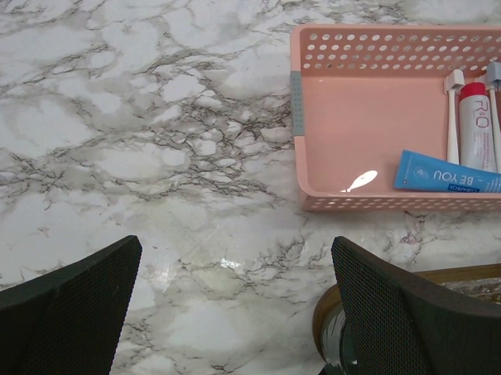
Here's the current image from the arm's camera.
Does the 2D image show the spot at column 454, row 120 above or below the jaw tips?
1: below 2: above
2
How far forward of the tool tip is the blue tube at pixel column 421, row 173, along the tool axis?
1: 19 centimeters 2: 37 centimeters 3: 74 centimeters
1
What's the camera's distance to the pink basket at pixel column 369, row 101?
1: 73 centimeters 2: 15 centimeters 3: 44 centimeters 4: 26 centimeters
3
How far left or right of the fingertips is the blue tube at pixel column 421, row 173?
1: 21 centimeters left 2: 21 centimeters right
2
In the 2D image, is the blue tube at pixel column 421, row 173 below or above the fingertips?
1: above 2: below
1
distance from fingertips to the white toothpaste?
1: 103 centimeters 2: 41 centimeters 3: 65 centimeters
2
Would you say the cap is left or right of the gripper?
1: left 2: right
2
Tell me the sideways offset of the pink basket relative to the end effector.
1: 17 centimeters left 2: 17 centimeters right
2
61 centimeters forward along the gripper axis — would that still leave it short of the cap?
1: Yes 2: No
2
